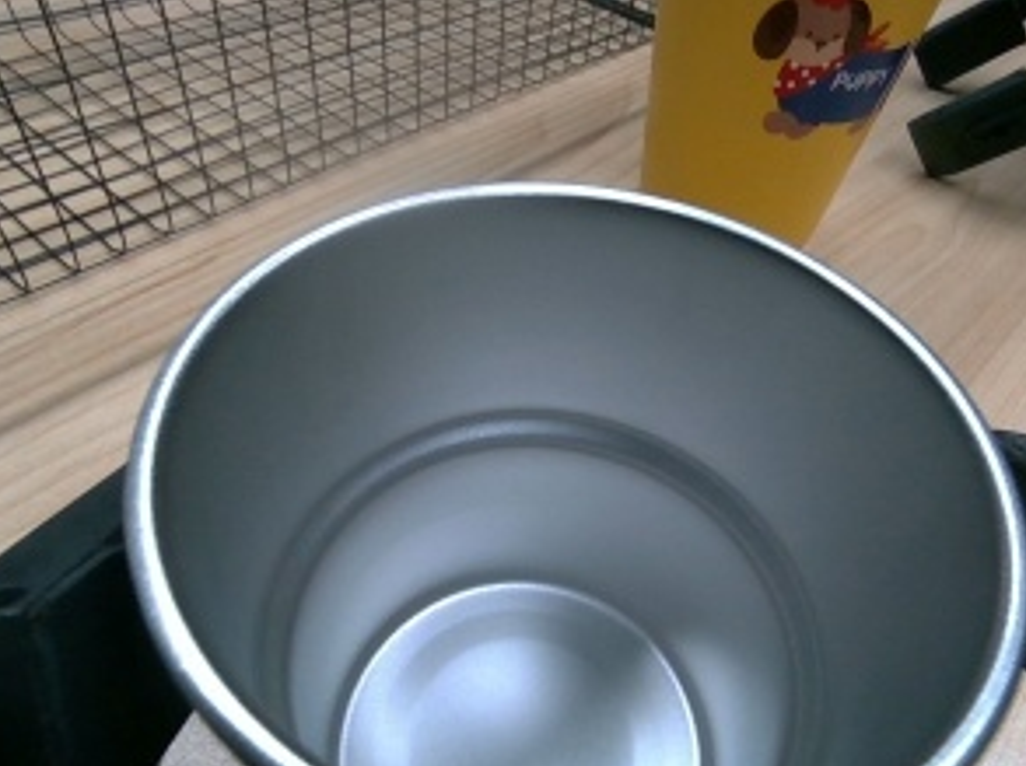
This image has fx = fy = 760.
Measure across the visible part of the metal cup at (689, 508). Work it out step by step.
True span: about 6.9 cm
Edge pixels: (131, 508), (1017, 508)
Span in pixels = 1017 - 131 = 886 px
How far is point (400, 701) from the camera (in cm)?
10.4
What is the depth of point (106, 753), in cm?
6.6
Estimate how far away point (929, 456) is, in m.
0.071
